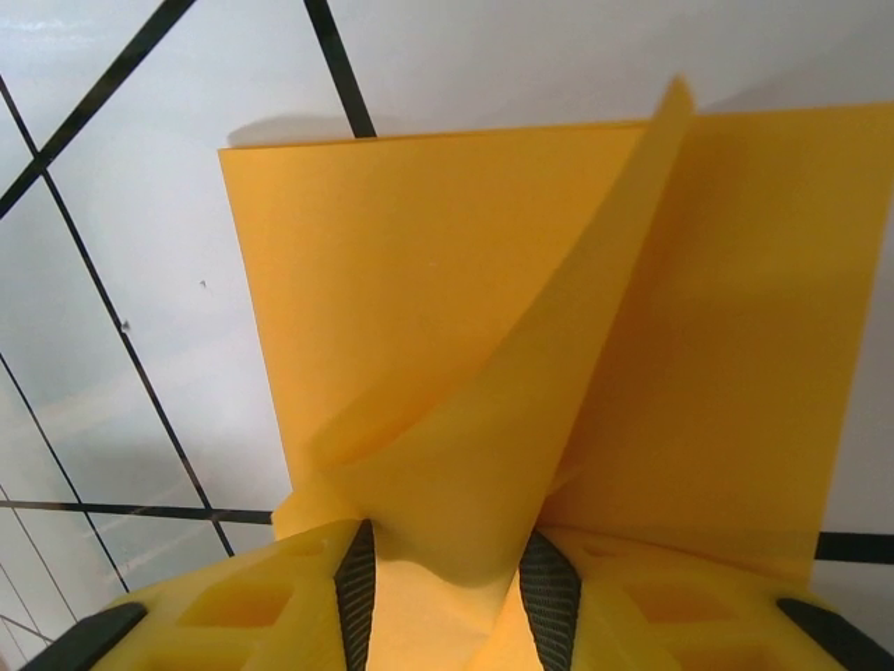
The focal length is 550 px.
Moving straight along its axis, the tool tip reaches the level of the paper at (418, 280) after 11 millimeters.
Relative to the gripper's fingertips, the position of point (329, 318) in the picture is higher.
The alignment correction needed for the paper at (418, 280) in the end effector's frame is 6 millimeters to the left and 43 millimeters up.
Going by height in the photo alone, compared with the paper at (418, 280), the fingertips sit lower.
